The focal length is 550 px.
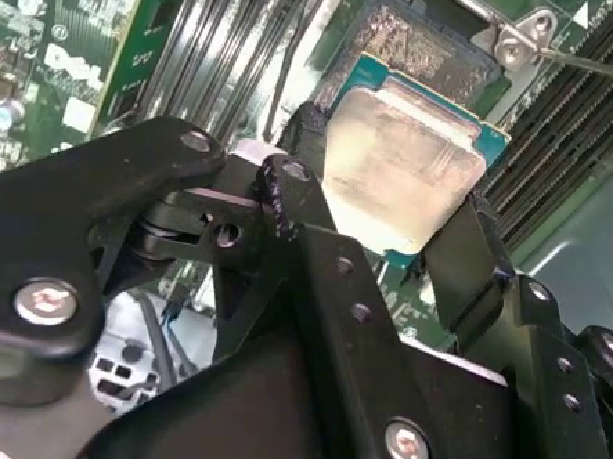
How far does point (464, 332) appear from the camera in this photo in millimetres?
122

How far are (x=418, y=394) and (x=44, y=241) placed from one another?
51mm

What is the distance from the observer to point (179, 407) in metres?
0.06

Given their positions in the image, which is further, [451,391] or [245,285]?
[245,285]

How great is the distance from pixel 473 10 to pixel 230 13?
7.9 cm

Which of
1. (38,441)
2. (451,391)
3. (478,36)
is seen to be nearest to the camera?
(38,441)

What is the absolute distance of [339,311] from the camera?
77 mm

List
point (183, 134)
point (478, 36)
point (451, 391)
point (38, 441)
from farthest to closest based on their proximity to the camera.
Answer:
point (478, 36), point (183, 134), point (451, 391), point (38, 441)

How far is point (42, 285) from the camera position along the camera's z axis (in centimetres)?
6.5

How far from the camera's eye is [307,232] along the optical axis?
3.61 inches

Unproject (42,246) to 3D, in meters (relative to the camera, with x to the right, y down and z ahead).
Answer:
(-0.032, 0.002, 0.070)

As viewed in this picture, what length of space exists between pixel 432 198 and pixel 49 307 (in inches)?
4.11

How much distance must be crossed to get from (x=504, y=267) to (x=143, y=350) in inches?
9.35

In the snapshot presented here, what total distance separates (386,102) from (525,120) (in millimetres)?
85

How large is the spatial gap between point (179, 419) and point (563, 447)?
0.05 meters

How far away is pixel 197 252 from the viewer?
0.10 metres

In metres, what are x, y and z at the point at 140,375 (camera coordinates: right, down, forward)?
(-0.089, 0.078, 0.306)

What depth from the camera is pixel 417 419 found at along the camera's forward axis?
0.07 metres

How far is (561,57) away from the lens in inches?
6.38

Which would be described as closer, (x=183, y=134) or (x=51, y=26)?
(x=183, y=134)

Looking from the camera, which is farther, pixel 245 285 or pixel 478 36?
pixel 478 36

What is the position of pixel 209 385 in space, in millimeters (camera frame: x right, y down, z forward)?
(-11, 19, 67)

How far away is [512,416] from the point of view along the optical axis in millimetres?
84
